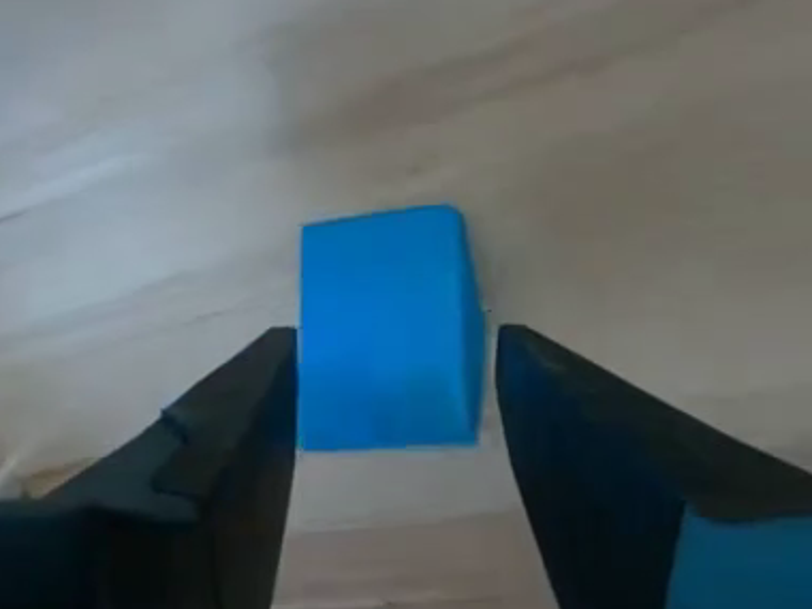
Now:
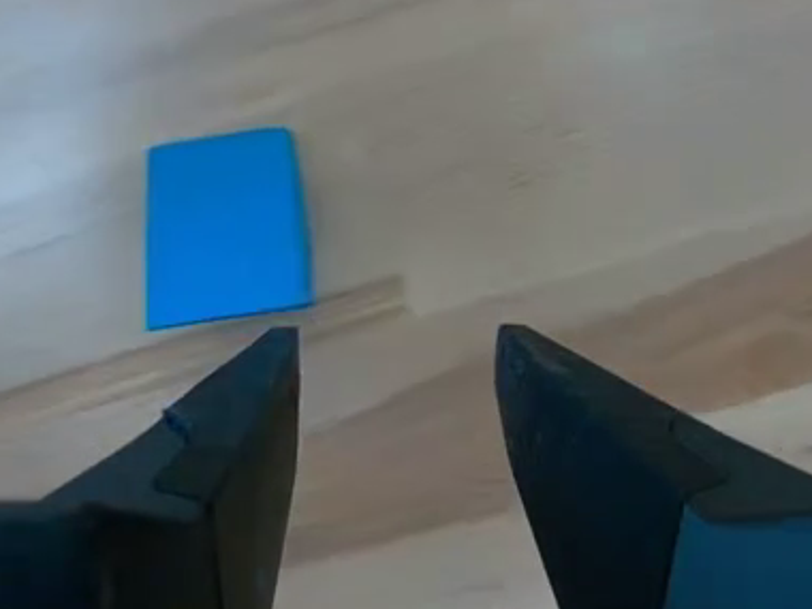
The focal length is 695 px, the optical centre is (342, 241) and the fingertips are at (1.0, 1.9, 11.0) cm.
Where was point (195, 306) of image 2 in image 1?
[350, 428]
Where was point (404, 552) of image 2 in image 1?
out of view
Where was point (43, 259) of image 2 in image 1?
[217, 327]
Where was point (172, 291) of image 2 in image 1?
[321, 397]
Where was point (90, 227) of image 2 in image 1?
[259, 298]
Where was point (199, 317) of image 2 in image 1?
[354, 441]
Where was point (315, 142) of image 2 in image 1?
[486, 218]
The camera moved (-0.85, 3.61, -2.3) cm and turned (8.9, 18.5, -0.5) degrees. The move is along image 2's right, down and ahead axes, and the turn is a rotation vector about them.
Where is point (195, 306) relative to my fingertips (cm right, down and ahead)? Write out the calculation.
Same point in image 1: (350, 428)
Lens distortion: small
With the camera's turn undone = (350, 428) rotated by (-8.9, -18.5, 0.5) degrees = (109, 563)
Parallax in y = 563 - 306 = 257 px
Pixels from centre = 563 - 241 = 322 px
Depth = (focal length × move down - pixels from centre × move ahead) / parallax = (695 × 3.61 - 322 × (-2.3)) / 257 = (2508.95 - (-740.6)) / 257 = 3249.55 / 257 = 12.6 cm
Right of the camera = (x - centre x) × depth / focal length = (195 - 342) × 12.6 / 695 = -2.7 cm
Down from the camera = (y - centre y) × depth / focal length = (306 - 241) × 12.6 / 695 = 1.2 cm
From the fingertips = (right, down, depth) - fingertips = (-2.7, 1.2, 12.6) - (1.0, 1.9, 11.0) = (-3.7, -0.7, 1.6) cm
Would closing now pinch that exact spot? no
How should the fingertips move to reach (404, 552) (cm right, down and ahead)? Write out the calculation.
Same point in image 1: out of view, so can't triangulate
Depth ≈ 17.7 cm
Right of the camera = (x - centre x) × depth / focal length = (404 - 342) × 17.7 / 695 = 1.6 cm
Down from the camera = (y - centre y) × depth / focal length = (552 - 241) × 17.7 / 695 = 7.9 cm
From the fingertips = (right, down, depth) - fingertips = (1.6, 7.9, 17.7) - (1.0, 1.9, 11.0) = (0.6, 6.0, 6.7) cm
Would closing now pinch that exact spot? no
